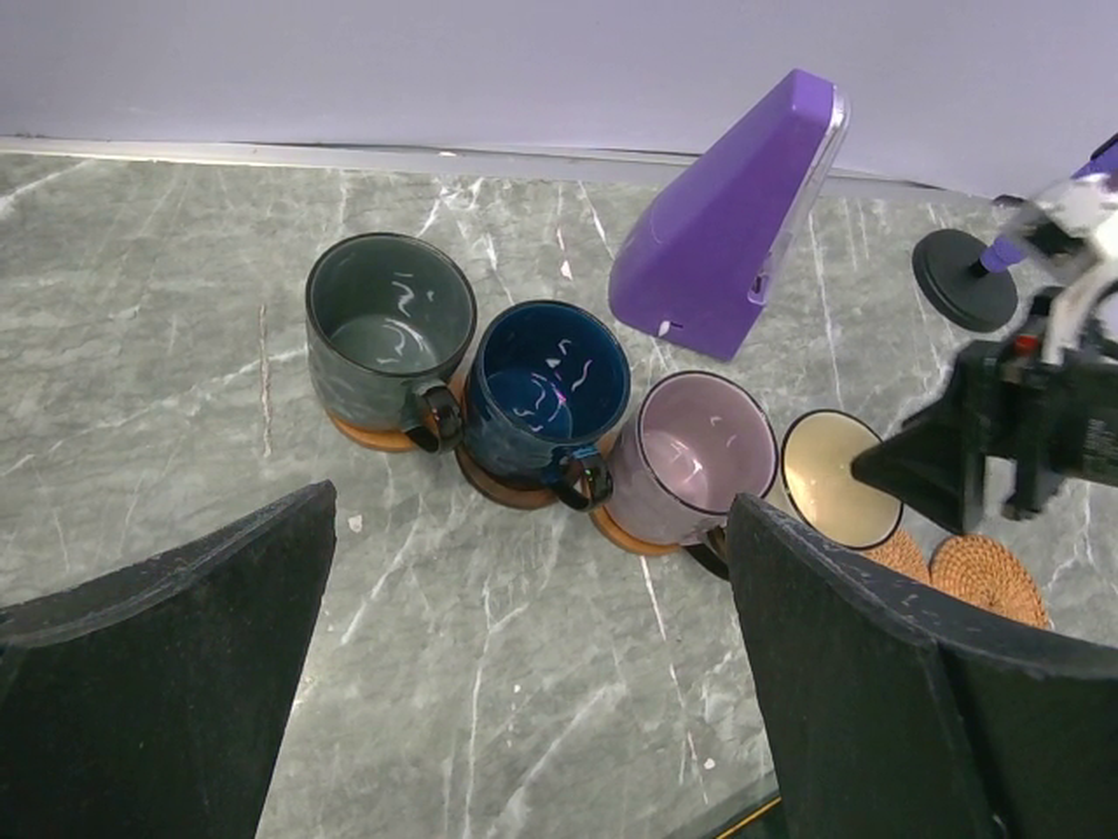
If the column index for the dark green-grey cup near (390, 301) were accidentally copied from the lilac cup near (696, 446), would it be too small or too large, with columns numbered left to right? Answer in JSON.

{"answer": "too large"}

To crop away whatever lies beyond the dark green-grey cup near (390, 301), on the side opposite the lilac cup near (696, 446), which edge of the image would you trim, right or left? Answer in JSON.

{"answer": "left"}

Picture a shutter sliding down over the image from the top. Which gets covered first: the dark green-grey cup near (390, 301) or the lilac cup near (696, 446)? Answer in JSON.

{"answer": "the dark green-grey cup"}

